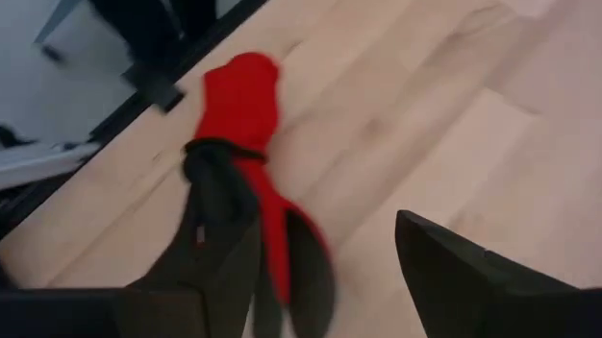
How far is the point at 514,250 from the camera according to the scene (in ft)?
0.69

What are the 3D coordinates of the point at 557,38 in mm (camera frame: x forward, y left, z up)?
(257, -213, 108)

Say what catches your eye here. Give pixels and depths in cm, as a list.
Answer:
- glove (246, 179): 17.8 cm

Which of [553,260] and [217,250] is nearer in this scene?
[217,250]

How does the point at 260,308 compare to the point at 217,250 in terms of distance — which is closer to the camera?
the point at 217,250

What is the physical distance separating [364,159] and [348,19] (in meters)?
0.13

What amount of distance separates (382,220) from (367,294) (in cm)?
5.1

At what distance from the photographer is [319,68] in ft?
0.87

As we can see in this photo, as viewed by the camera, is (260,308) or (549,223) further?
(549,223)

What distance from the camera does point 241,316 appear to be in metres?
0.08

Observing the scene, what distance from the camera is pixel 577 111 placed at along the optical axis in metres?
0.24

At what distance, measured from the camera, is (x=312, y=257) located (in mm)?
191

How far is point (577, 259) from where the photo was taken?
0.20m

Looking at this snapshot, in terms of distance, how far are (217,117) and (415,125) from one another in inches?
5.88

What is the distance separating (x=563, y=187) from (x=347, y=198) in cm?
15.3

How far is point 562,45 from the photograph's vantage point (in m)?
0.26

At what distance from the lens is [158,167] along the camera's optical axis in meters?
0.25

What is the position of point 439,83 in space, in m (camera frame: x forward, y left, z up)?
(0.252, -0.113, 0.070)
